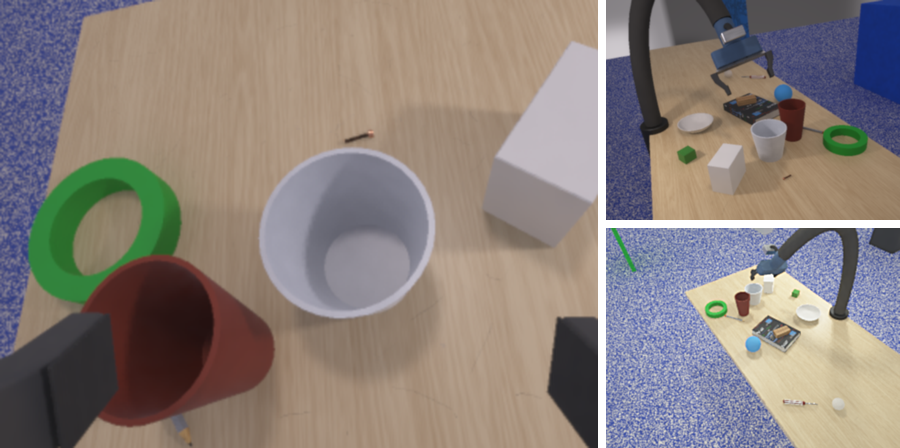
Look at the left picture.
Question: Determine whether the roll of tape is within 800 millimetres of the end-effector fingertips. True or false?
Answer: true

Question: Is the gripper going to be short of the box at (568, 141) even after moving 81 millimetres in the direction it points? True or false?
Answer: true

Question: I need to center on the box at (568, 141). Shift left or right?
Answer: right

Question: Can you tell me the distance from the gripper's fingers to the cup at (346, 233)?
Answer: 195 millimetres

